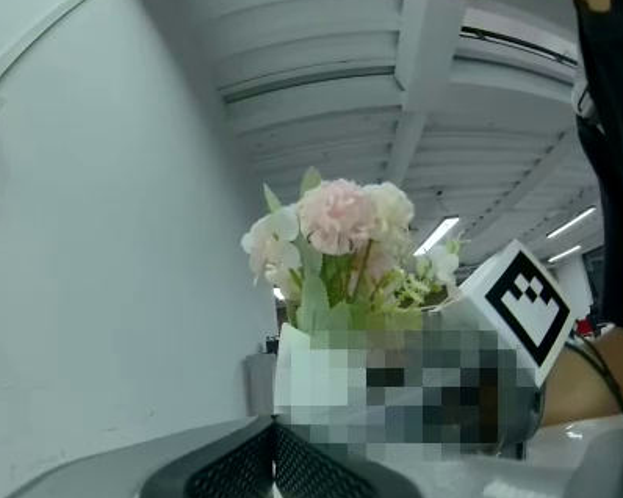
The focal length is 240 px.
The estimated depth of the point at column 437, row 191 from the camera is 2.79 metres.
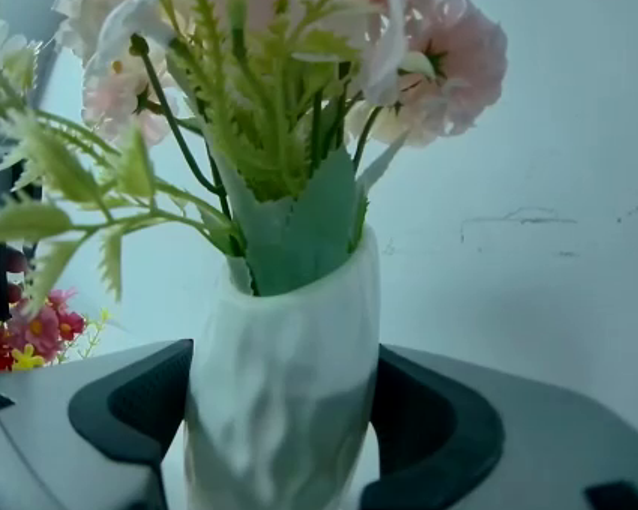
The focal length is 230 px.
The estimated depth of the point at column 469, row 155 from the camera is 0.13 metres.
